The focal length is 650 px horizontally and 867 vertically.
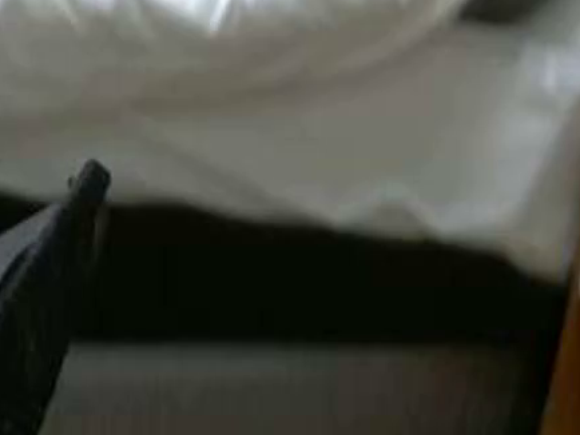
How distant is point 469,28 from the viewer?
0.753m

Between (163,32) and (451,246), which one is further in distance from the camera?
(451,246)

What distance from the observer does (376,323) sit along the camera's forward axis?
805 mm

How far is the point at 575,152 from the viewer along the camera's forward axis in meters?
0.797

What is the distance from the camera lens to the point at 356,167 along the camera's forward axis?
719 millimetres

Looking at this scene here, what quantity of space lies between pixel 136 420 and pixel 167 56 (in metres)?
0.297

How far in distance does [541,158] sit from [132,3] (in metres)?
0.500

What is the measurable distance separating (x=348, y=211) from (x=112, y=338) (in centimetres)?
27.2

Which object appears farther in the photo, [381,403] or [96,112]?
[381,403]

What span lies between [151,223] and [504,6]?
520mm

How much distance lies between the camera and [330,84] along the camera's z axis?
68.6 cm

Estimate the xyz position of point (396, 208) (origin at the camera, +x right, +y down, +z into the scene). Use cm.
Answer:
(12.2, -0.7, 74.0)

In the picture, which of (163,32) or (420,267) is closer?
(163,32)

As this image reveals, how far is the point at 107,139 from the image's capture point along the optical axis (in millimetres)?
627

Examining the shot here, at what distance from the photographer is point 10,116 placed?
1.924 feet

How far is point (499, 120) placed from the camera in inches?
30.26

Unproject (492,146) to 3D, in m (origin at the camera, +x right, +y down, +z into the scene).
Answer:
(0.244, -0.065, 0.769)

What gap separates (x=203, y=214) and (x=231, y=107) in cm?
9.3

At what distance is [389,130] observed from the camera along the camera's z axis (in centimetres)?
72.5

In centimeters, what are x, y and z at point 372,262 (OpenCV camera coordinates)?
(9.9, 4.1, 77.6)

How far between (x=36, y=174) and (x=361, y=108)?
1.082 feet
